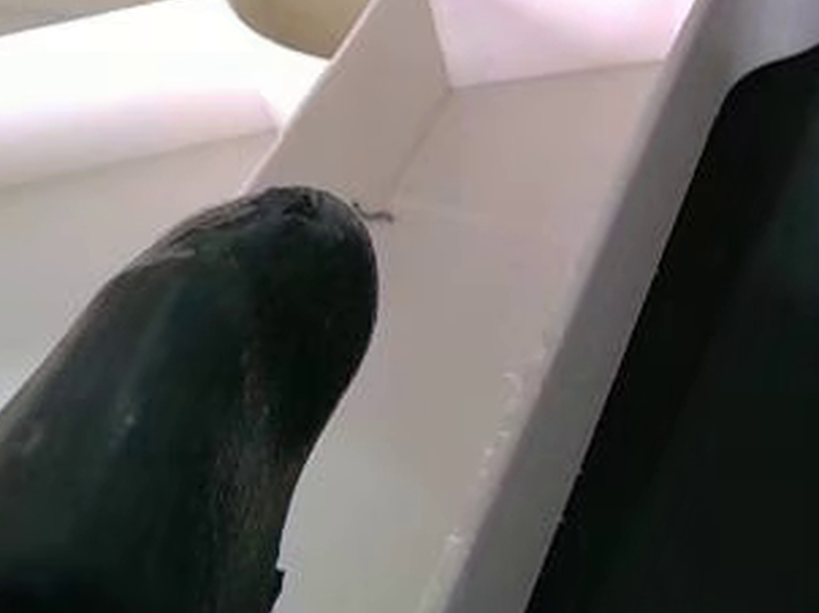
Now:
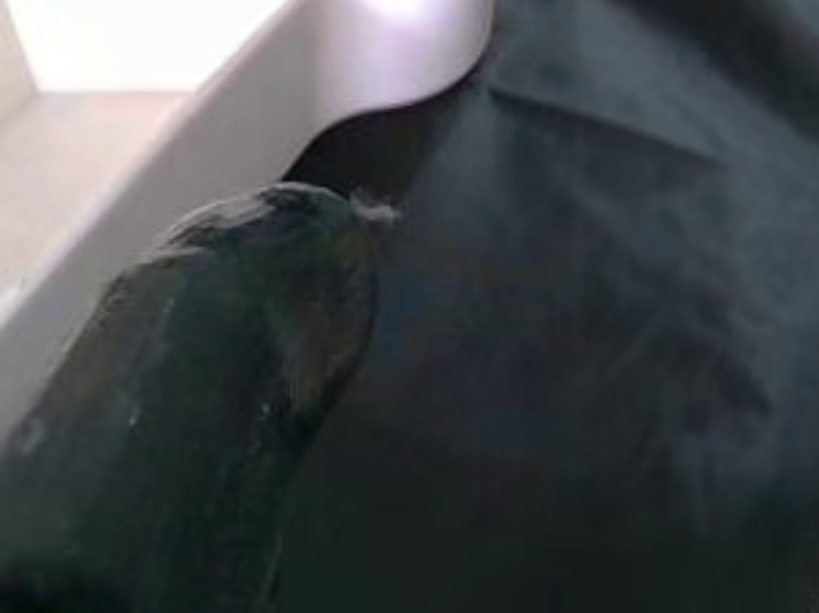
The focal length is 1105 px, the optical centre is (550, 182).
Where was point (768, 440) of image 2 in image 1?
out of view
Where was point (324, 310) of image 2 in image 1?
on the gripper
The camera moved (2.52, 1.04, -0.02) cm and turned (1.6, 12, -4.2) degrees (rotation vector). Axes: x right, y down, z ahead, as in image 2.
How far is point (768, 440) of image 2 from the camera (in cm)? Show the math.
Same point in image 1: out of view, so can't triangulate
Estimated depth: about 18.0 cm
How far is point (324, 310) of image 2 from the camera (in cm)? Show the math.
Same point in image 1: it moves with the camera, so can't triangulate
Estimated depth: about 8.8 cm
